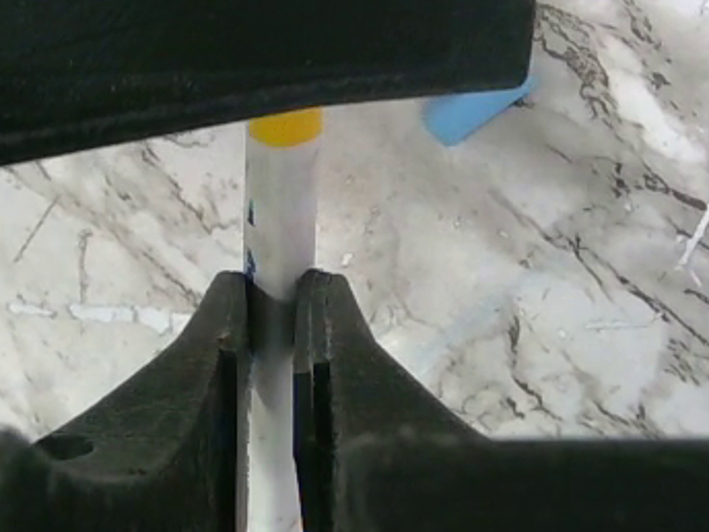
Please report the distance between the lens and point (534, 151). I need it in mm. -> 221 mm
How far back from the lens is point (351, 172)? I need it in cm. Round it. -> 24 cm
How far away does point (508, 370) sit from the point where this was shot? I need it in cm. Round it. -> 23 cm
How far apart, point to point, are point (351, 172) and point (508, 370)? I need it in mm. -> 72 mm
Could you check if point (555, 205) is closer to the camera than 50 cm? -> yep
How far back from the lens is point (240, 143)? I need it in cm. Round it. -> 25 cm
